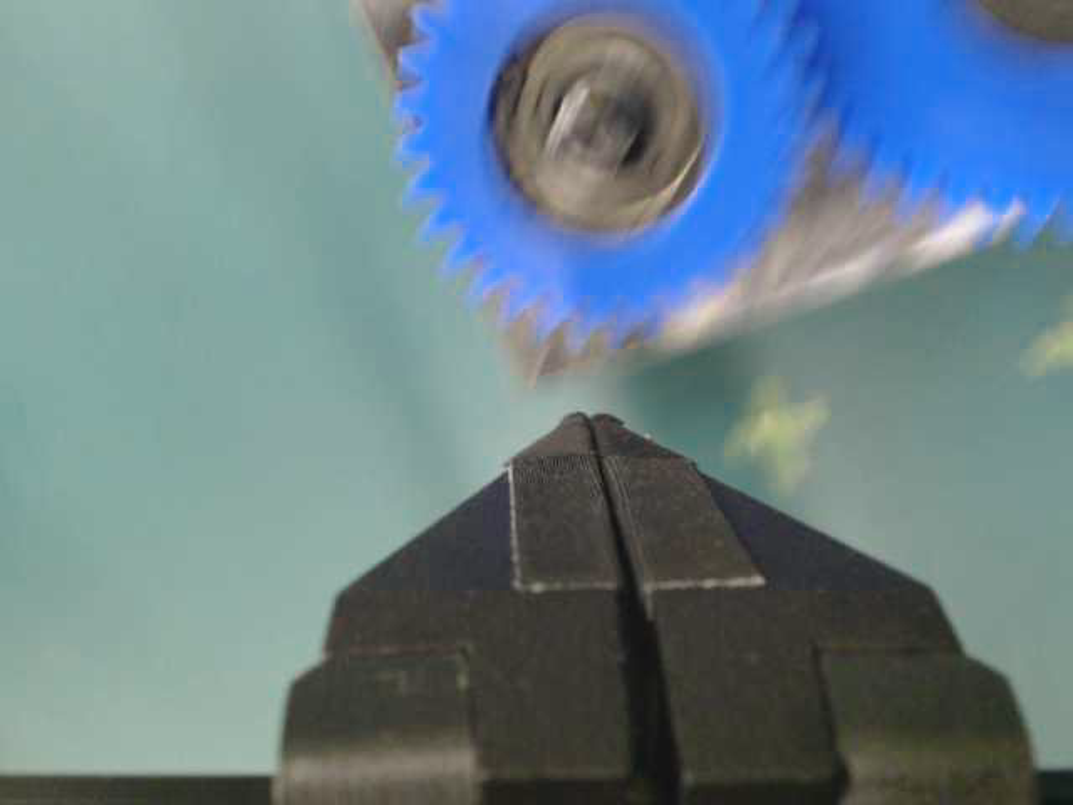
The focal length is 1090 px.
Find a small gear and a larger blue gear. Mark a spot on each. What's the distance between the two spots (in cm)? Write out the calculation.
Small gear: pixel (606, 150), depth ≈ 16.2 cm
Larger blue gear: pixel (746, 54), depth ≈ 15.4 cm
Gap across the image ≈ 2.3 cm
Depth gap = 16.2 − 15.4 = 0.8 cm
Distance = √(gap across the image² + depth gap²) = √(2.3² + 0.8²) = 2.4 cm
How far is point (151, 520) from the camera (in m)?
0.294
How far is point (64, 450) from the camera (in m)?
0.290
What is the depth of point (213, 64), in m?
0.242
